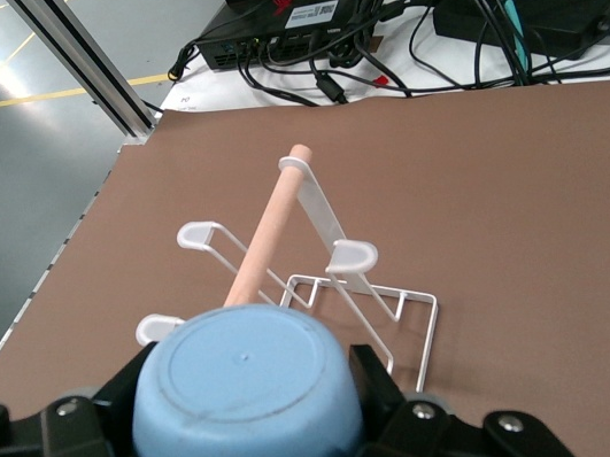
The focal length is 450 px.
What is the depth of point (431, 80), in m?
0.532
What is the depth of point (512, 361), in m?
0.313
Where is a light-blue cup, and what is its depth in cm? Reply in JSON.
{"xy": [247, 392], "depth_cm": 11.2}
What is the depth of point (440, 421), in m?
0.106
